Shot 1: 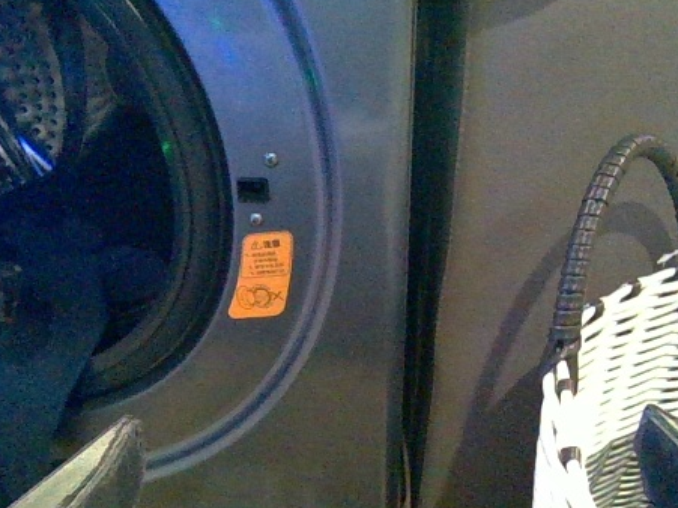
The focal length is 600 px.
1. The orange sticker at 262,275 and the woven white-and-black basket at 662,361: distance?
Roughly 24.8cm.
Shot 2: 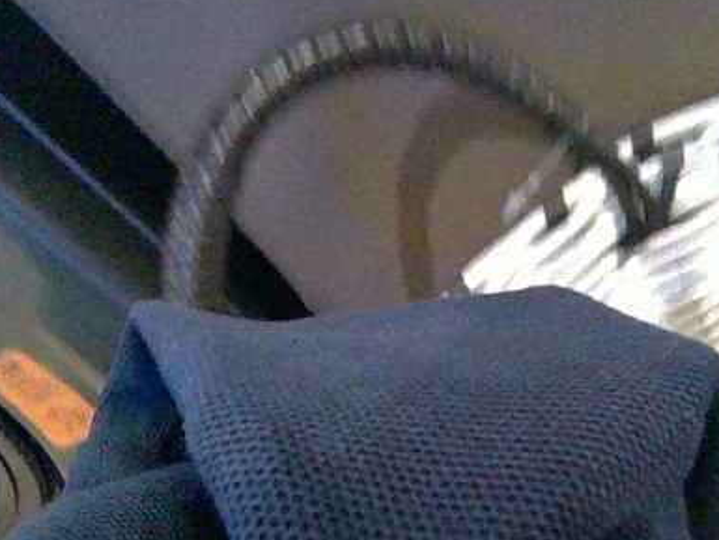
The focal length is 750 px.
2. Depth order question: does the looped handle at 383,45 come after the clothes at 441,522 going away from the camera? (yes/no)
Yes.
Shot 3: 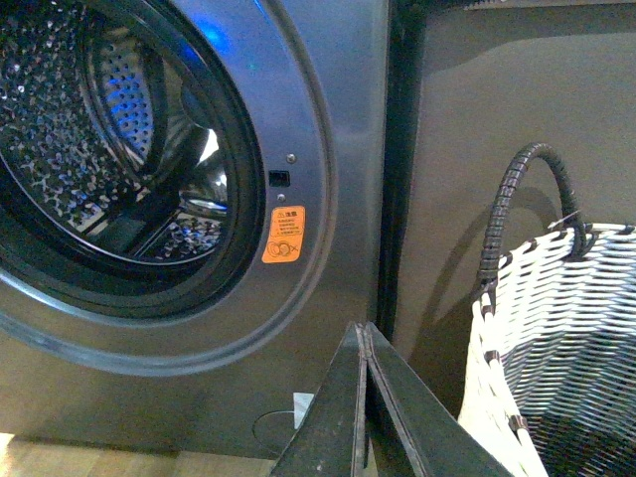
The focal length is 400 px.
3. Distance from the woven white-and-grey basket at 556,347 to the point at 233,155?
Roughly 37.6cm.
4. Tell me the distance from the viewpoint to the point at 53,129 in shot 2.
Roughly 25.6cm.
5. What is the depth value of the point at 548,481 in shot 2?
Roughly 6.1cm.
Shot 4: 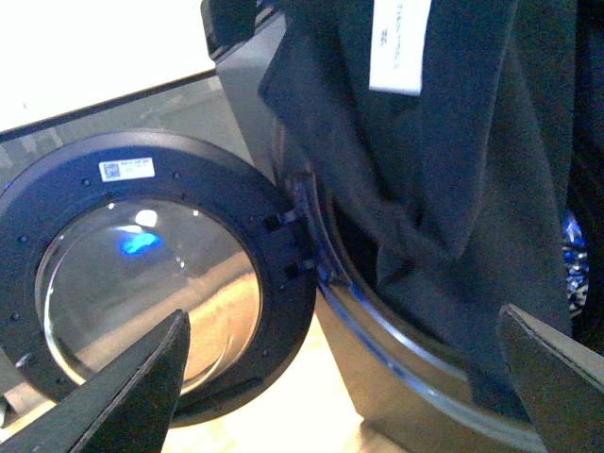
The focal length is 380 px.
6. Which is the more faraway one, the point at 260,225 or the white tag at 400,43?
The point at 260,225.
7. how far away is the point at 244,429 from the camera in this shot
Roughly 85.7cm.
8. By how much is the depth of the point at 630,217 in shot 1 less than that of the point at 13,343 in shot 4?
13.6cm.
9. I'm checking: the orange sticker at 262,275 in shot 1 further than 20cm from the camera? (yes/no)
Yes.
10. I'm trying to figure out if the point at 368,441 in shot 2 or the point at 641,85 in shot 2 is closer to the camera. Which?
The point at 368,441 in shot 2.
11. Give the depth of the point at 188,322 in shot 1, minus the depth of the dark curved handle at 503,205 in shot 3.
15.3cm.
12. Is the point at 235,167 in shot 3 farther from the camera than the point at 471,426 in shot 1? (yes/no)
No.
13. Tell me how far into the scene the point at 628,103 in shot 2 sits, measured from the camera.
Roughly 22.7cm.
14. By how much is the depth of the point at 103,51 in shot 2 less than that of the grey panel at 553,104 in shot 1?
9.4cm.
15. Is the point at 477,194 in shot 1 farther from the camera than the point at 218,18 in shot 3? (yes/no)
Yes.
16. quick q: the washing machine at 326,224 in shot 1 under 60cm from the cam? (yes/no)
Yes.
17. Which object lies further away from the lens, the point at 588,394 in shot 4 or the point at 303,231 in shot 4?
The point at 303,231 in shot 4.
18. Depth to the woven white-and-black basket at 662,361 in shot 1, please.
Roughly 35.9cm.
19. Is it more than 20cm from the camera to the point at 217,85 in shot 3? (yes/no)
Yes.
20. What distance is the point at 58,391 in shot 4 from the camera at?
Roughly 52.2cm.
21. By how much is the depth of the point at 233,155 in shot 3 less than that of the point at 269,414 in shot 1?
8.1cm.
